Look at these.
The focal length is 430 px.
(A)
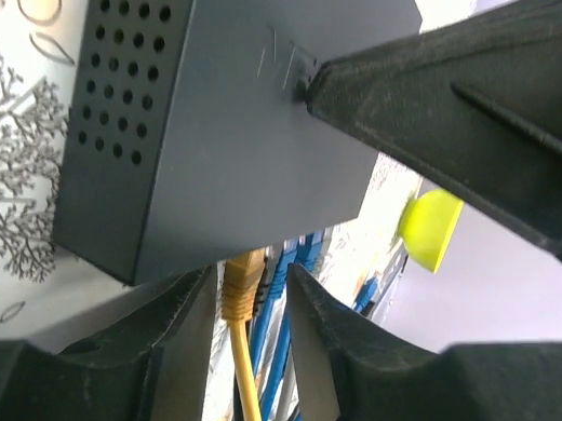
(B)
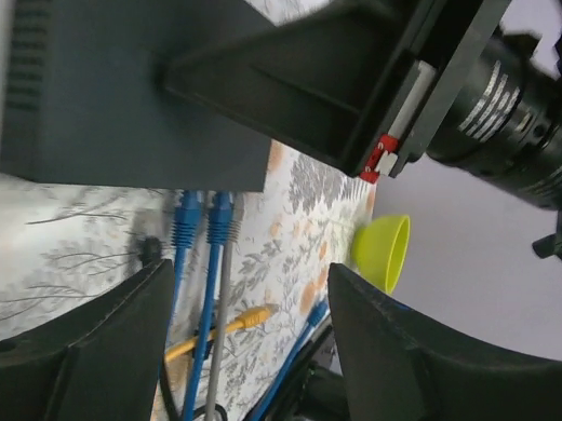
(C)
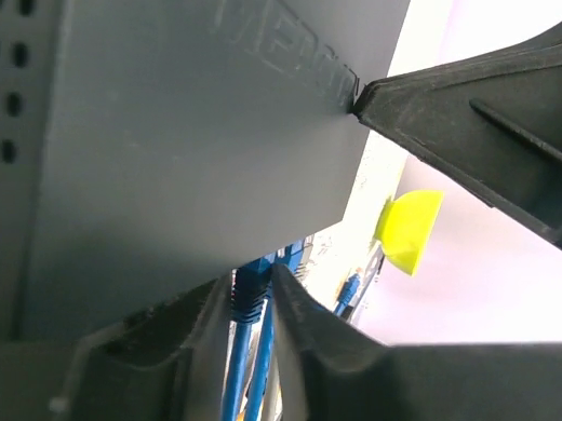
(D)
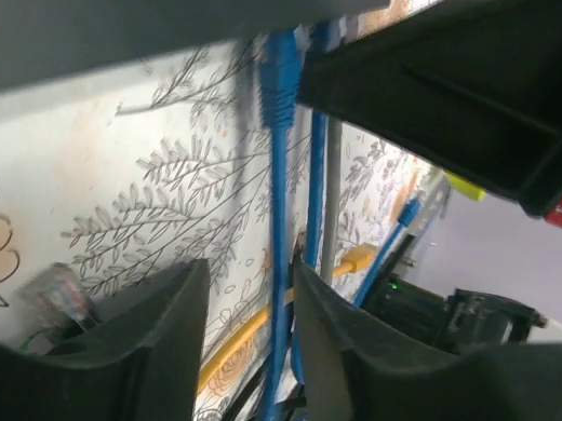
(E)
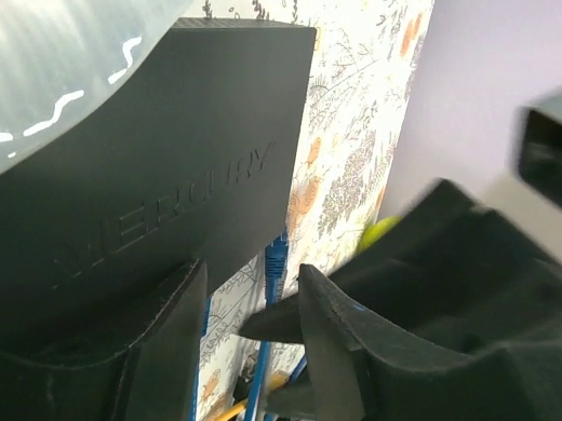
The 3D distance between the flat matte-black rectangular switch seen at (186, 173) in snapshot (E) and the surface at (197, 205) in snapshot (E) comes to 0.015m.
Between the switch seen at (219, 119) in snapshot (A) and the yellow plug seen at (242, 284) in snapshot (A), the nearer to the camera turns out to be the switch.
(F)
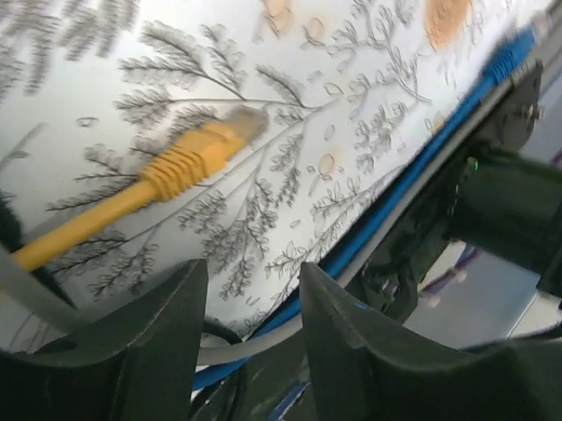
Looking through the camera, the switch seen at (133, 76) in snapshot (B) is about 0.159m away.
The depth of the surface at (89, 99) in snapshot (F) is 0.101m.
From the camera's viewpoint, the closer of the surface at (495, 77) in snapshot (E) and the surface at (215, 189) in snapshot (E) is the surface at (215, 189) in snapshot (E).
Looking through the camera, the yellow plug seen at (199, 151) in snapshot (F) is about 0.117m away.
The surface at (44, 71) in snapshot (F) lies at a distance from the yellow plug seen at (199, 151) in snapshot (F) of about 0.042m.
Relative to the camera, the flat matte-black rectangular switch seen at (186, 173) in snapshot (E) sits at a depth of 0.129m.
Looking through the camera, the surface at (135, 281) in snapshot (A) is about 0.076m away.
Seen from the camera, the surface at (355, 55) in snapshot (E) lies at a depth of 0.318m.
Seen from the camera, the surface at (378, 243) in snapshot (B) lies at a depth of 0.567m.
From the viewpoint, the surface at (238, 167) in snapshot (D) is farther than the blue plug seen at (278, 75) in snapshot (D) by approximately 0.025m.
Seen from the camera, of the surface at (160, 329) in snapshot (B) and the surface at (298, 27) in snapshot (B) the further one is the surface at (298, 27) in snapshot (B).
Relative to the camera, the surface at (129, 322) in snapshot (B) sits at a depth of 0.093m.
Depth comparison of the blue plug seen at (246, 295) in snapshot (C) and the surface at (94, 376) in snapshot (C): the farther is the blue plug seen at (246, 295) in snapshot (C).
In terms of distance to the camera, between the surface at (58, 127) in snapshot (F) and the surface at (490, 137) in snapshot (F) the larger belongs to the surface at (490, 137) in snapshot (F).
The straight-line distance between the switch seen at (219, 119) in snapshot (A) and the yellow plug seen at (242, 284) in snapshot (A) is 0.073m.
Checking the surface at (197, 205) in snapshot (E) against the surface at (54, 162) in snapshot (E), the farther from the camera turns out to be the surface at (197, 205) in snapshot (E).
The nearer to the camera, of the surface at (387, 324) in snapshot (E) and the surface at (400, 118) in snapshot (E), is the surface at (387, 324) in snapshot (E).
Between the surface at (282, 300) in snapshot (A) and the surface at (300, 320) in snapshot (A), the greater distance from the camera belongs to the surface at (282, 300) in snapshot (A).
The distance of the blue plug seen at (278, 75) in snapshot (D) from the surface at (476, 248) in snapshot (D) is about 0.666m.
